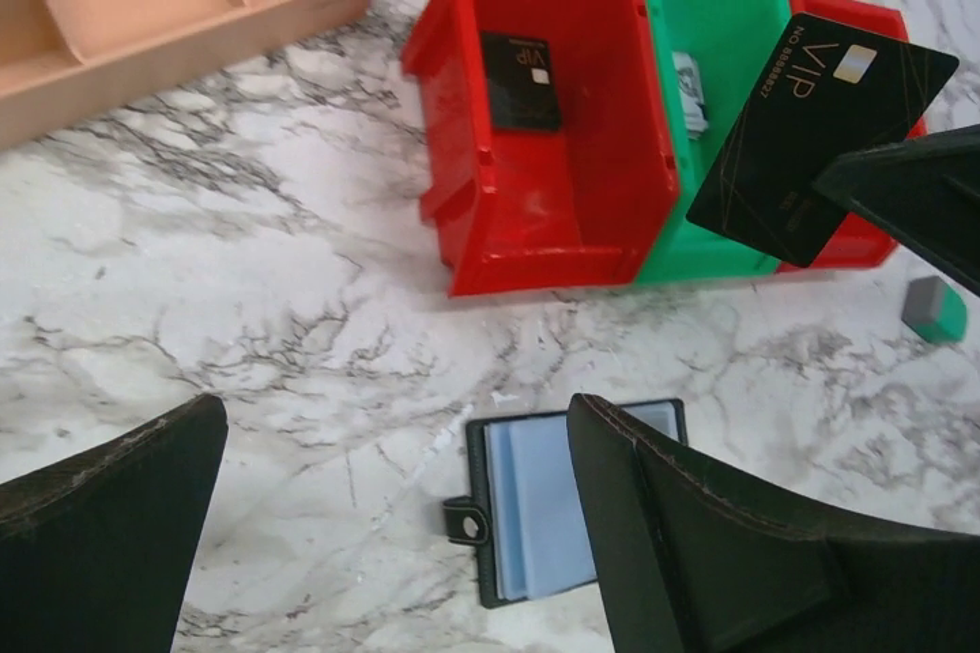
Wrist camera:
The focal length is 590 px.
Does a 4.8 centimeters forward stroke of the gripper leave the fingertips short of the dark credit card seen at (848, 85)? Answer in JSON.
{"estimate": true}
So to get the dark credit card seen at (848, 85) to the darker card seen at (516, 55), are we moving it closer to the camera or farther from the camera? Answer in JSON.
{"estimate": "farther"}
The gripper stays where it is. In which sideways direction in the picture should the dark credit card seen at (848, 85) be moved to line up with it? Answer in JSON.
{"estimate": "left"}
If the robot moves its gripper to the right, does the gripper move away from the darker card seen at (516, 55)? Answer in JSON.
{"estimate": false}
